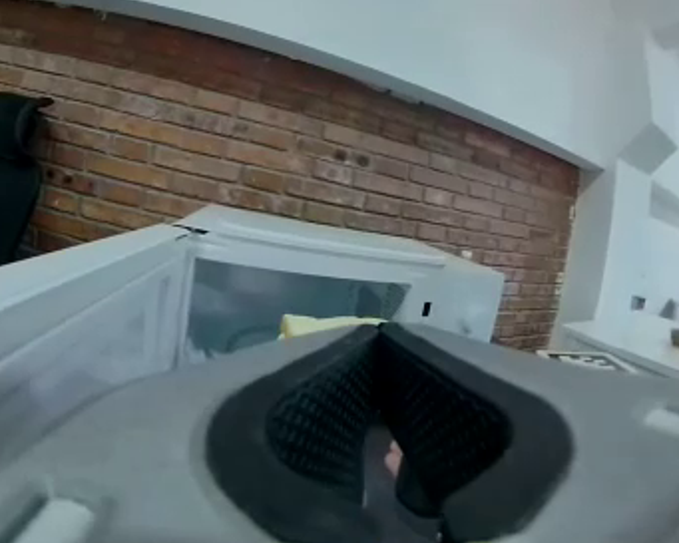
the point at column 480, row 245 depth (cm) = 102.5
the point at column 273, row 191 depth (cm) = 80.5
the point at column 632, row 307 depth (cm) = 109.5
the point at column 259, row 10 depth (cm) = 53.8
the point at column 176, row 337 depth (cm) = 35.2
